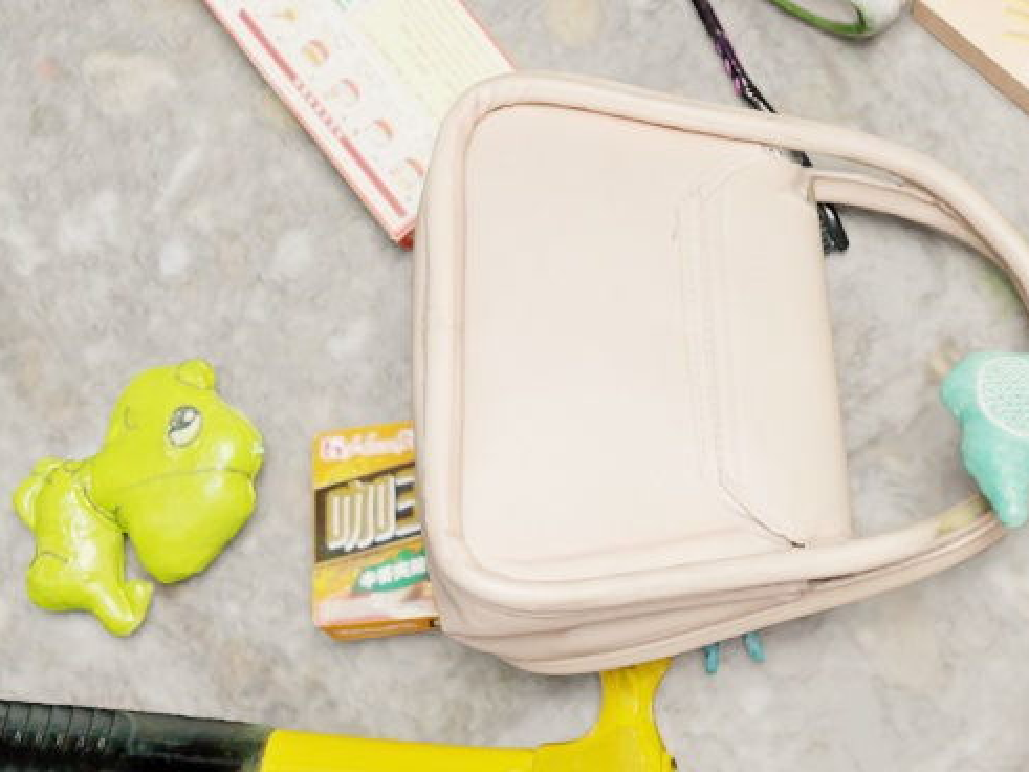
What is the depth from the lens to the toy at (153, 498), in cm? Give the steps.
Edges: (29, 598), (239, 412)
Real size across the view ≈ 10.4 cm
Apparent size = √((239 − 29)² + (598 − 412)²) = 281 px
Focal length ≈ 1920 px
Distance = focal length × real size ÷ apparent size = 1920 × 10.4 ÷ 281 = 71.1 cm
